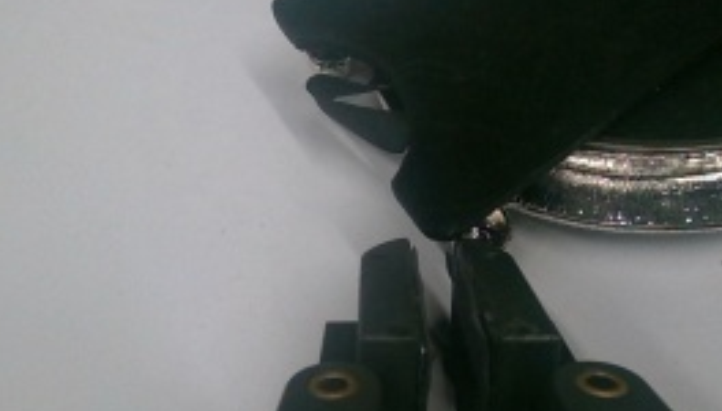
measured depth of pixel <720, 157> = 12 centimeters.
depth to pixel <559, 163> = 10 centimeters.
camera range to pixel <384, 226> = 12 centimeters.
pixel <135, 338> camera range = 12 centimeters.
